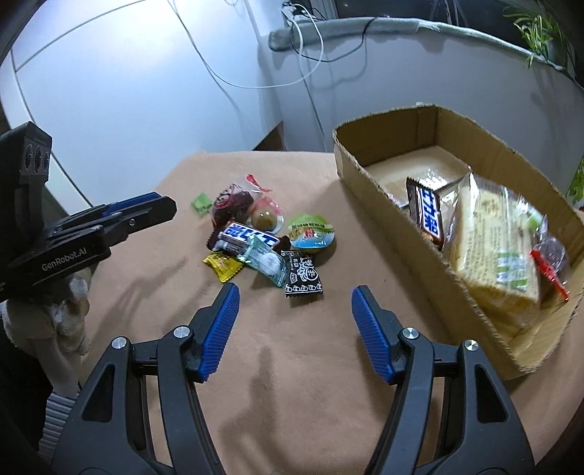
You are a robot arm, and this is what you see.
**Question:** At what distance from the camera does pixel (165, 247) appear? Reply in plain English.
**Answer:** The distance from the camera to pixel (165, 247) is 0.249m.

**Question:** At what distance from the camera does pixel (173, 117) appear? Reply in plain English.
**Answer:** The distance from the camera to pixel (173, 117) is 0.369m.

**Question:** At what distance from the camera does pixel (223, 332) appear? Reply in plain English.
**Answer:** The distance from the camera to pixel (223, 332) is 0.087m.

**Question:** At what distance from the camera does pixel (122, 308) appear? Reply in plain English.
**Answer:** The distance from the camera to pixel (122, 308) is 0.202m.

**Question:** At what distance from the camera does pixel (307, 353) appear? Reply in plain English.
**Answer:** The distance from the camera to pixel (307, 353) is 0.144m.

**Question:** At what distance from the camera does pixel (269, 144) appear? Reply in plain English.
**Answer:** The distance from the camera to pixel (269, 144) is 0.773m.

